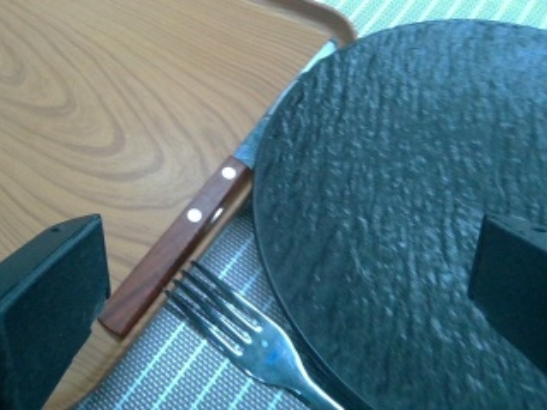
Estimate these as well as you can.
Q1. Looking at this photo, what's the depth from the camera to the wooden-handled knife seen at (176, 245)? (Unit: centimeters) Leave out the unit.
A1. 16.9

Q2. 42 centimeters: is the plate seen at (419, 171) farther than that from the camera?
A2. no

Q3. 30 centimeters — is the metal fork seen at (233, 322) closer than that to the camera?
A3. yes

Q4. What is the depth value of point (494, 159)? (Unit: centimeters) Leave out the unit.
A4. 18.5

